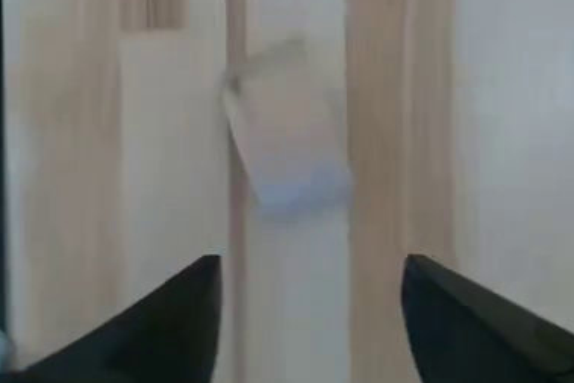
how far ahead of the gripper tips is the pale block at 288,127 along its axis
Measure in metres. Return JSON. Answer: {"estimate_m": 0.084}
